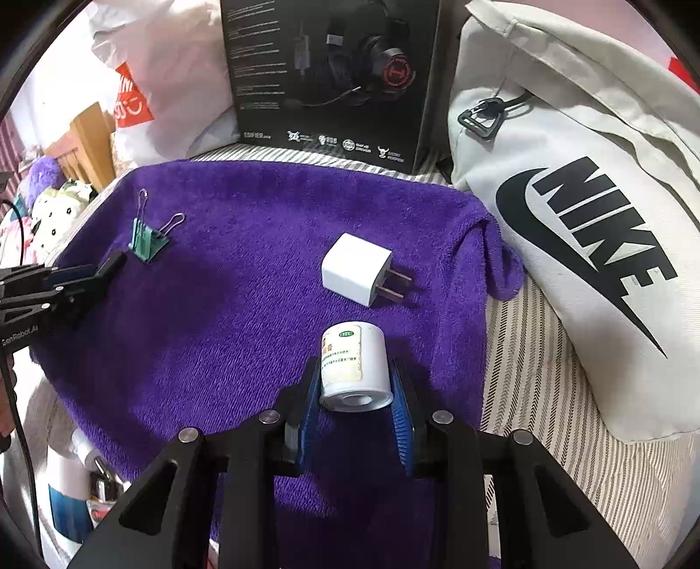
Which is farther from the spot the photo was taken from, the spot at column 520, row 291 or the spot at column 455, row 447?
spot at column 520, row 291
I'm wondering how far the spot at column 133, row 284 is from the spot at column 325, row 514. (Unit: cm)
19.2
Report the depth value at the spot at column 450, row 507. (Unit: cm)
4.2
The spot at column 455, row 447 to the spot at column 520, row 291, how far in cm?
13.8
When you look at this picture and think about how far things are from the camera, which would you say is nearer, the spot at column 133, row 284 or the spot at column 325, row 514?
spot at column 325, row 514
Please estimate how far the spot at column 247, row 308 lies from the spot at column 450, row 507. (Unit: cm)
13.4
